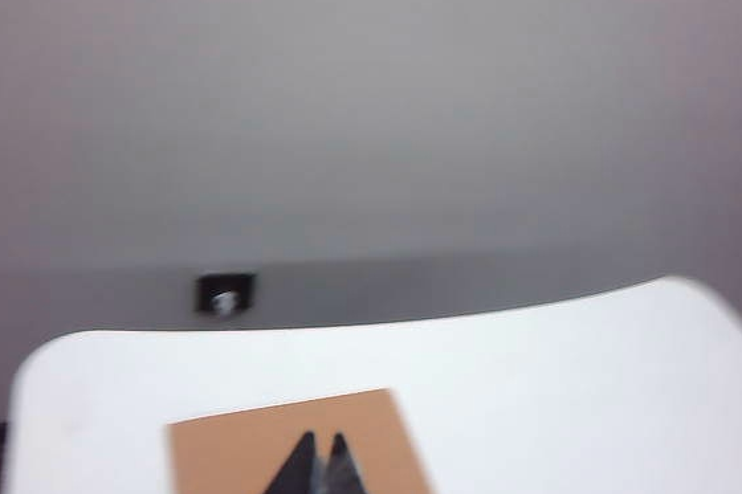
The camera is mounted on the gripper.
[request] Determine whether the notebook seen at column 224, row 468 is within 0.58 m of the end-effector fingertips. Answer yes or no.
[reply] Yes
